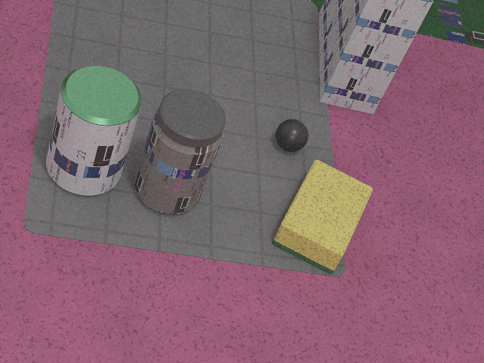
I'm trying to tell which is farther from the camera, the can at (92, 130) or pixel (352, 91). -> pixel (352, 91)
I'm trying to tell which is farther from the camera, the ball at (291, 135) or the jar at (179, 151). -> the ball
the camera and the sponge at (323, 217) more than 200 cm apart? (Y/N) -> N
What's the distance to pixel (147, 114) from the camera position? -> ~110.9 cm
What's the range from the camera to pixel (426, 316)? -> ~103.8 cm
